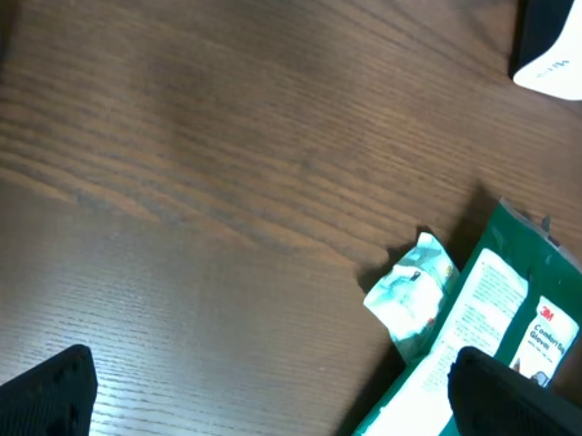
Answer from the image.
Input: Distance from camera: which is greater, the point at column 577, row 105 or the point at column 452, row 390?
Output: The point at column 577, row 105.
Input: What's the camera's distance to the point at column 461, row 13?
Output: ~14.9 inches.
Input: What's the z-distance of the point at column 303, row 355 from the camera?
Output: ~13.0 inches.
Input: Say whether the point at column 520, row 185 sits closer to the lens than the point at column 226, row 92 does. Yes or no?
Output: No.
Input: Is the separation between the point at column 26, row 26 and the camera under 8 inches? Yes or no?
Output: No.
